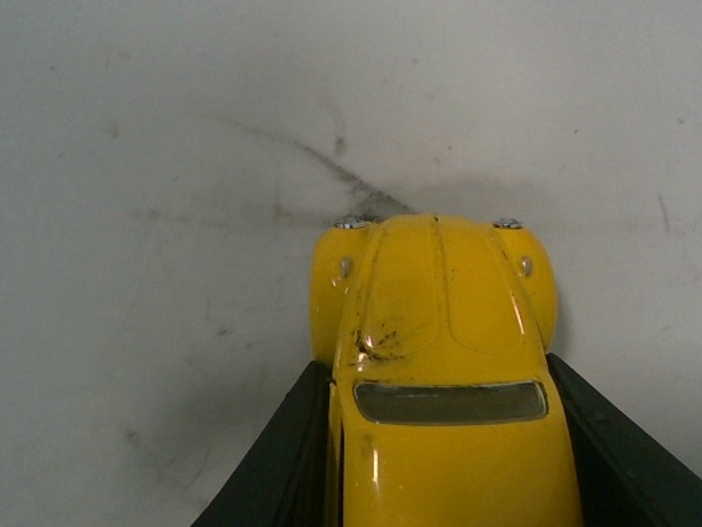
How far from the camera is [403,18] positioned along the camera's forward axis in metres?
0.14

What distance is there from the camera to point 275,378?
109 millimetres

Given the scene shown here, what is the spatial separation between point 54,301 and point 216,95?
2.28 inches

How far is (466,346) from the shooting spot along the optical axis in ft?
0.28

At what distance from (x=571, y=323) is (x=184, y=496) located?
9.0 cm

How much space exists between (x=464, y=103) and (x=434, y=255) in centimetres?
5.9

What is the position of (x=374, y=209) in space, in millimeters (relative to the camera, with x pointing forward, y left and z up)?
(122, -5, 12)

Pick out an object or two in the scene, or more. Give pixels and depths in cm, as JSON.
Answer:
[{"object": "beetle toy", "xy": [436, 380], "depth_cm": 8.2}]

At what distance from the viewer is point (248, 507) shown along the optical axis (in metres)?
0.07

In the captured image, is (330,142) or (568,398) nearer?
(568,398)

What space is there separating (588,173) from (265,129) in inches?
3.19

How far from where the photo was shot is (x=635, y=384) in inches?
4.65

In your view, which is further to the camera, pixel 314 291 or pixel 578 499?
pixel 314 291

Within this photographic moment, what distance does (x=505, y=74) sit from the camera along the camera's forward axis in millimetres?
139

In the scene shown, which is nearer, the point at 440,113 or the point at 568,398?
the point at 568,398

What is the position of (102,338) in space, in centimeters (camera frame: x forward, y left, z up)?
(10.9, 5.0, -1.5)

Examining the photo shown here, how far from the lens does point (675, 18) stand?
0.489ft

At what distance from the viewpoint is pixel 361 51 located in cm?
13.4
